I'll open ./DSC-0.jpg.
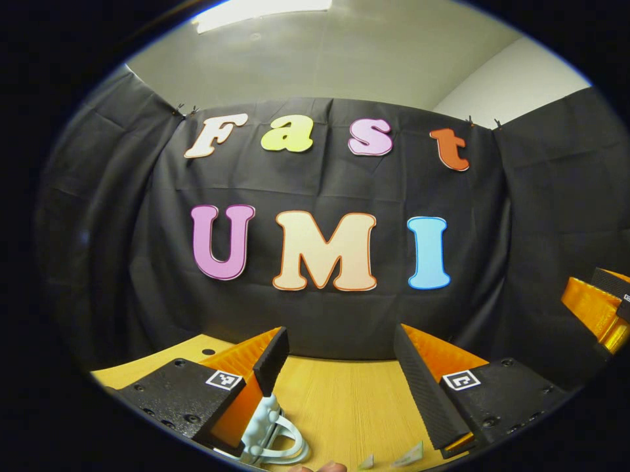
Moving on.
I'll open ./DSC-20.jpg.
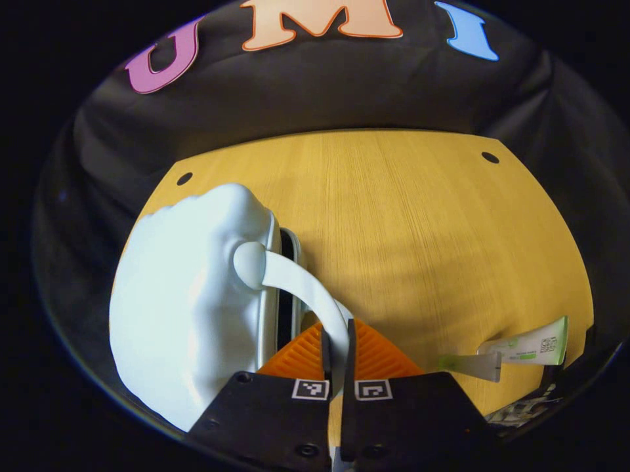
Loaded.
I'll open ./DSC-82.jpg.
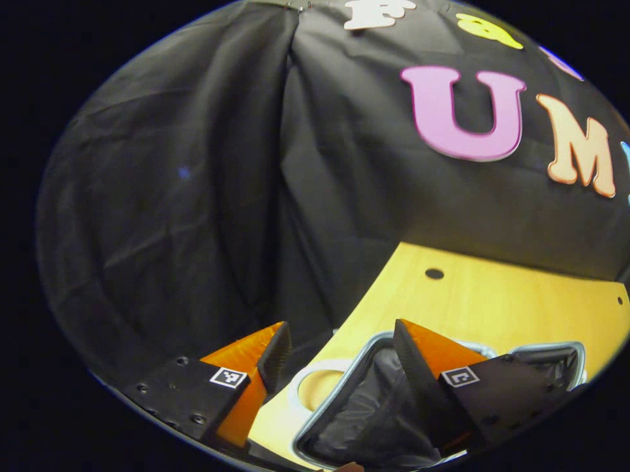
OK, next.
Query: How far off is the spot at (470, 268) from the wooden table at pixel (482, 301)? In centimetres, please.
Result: 12.8 centimetres
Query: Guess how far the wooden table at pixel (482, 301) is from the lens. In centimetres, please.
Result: 30.7 centimetres
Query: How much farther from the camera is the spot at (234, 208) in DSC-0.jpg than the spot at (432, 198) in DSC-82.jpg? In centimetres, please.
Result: 20.5 centimetres
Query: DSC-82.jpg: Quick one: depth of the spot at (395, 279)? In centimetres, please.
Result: 43.5 centimetres
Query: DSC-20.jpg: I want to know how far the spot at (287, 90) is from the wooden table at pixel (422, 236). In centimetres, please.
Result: 47.4 centimetres
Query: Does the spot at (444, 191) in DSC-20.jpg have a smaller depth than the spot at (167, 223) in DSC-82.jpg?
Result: yes
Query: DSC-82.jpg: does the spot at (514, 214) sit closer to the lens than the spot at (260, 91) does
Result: yes
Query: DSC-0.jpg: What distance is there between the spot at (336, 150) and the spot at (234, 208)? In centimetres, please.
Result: 44.2 centimetres
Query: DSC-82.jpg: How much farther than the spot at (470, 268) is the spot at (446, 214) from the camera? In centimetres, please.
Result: 9.0 centimetres
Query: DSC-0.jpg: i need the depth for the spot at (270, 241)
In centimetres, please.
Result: 69.8 centimetres
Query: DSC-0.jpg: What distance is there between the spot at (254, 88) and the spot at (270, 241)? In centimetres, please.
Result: 220.1 centimetres
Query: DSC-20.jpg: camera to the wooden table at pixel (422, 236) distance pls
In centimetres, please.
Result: 29.6 centimetres
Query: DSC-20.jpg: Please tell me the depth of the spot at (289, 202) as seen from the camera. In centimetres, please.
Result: 38.5 centimetres
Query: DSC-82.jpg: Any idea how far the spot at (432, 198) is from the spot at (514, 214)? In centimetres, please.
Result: 24.5 centimetres
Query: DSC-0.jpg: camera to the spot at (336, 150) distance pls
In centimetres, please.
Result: 71.9 centimetres
